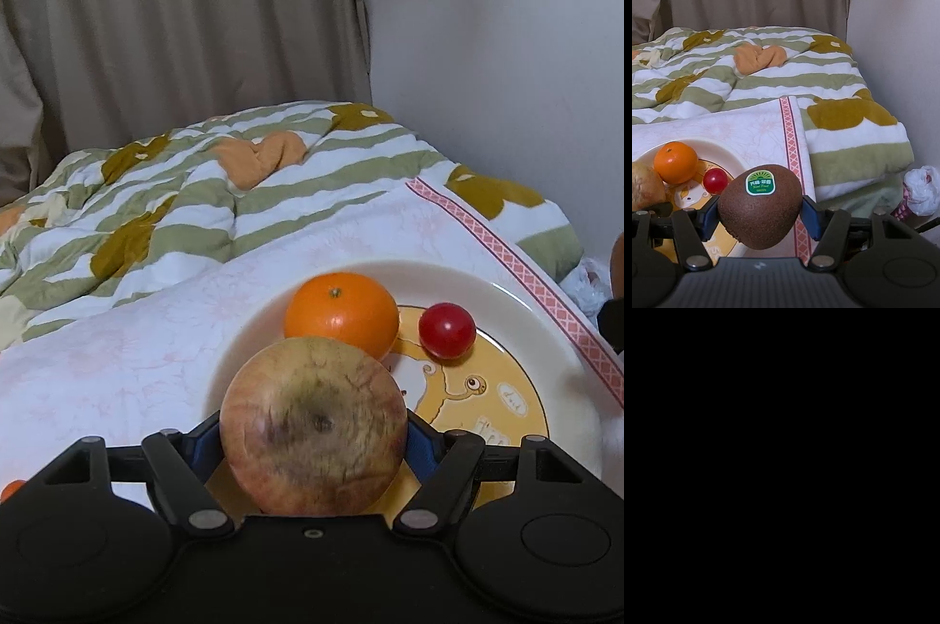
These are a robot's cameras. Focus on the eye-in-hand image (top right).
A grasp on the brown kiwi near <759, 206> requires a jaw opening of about 4.7 cm.
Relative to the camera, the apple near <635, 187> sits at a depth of 20.3 cm.
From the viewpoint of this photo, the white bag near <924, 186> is 51.3 cm away.
